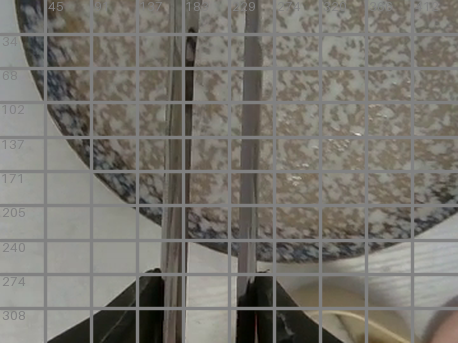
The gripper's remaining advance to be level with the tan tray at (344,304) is 0.048 metres.
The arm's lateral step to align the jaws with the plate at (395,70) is 0.087 metres right.
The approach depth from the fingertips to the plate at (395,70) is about 0.134 metres.
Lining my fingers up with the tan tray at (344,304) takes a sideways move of 0.064 metres right.
